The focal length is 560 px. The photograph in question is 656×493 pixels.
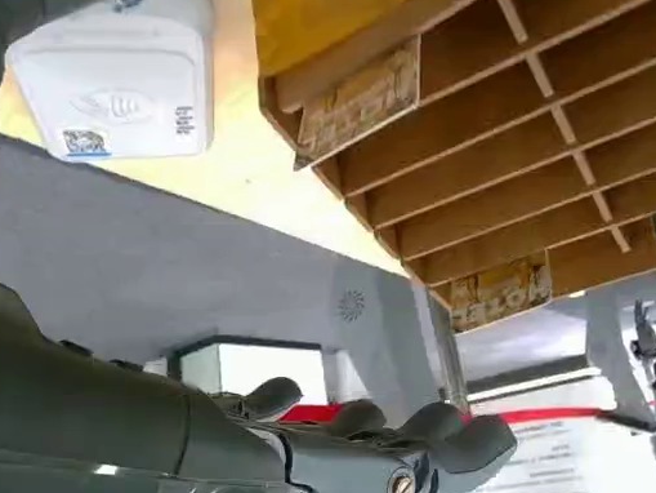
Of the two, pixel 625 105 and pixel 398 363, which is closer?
pixel 625 105

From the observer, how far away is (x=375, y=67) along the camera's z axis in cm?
20.7

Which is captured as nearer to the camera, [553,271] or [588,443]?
[553,271]

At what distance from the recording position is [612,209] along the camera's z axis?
25.2 centimetres

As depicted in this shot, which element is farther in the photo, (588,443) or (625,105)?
(588,443)

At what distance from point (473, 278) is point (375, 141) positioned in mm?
92

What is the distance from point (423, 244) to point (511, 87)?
0.297 ft

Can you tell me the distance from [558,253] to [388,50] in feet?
0.499

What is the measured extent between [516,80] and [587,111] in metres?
0.032

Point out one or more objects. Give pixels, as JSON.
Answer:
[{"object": "white sensor", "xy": [115, 67]}]

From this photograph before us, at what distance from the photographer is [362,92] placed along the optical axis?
0.671 feet

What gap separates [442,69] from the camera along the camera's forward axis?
0.214m

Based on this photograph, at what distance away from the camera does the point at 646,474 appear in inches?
247.83

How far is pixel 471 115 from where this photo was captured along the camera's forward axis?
23.1cm

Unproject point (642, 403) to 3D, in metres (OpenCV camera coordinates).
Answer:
(1.812, 0.900, 3.047)

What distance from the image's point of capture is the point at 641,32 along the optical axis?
0.197 m

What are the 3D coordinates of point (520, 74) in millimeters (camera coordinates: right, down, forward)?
(77, -69, 223)

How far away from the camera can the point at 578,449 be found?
6.778m
